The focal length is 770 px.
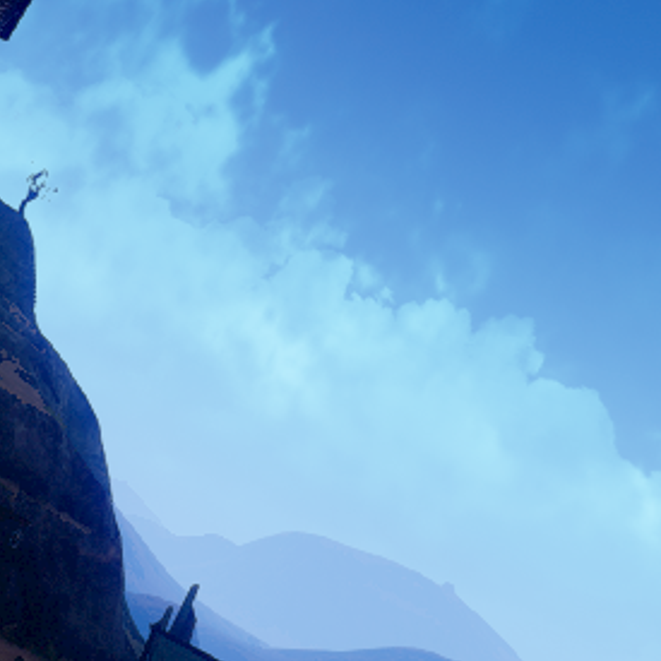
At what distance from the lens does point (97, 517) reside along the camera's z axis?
102ft

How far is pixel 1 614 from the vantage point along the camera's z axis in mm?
22624

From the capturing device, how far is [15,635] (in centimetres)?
2254

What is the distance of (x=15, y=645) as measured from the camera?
21786 mm

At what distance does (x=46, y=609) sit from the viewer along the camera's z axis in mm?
25127

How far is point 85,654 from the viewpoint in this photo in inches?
1090

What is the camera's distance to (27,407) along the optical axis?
30491mm

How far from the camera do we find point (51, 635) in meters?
25.1
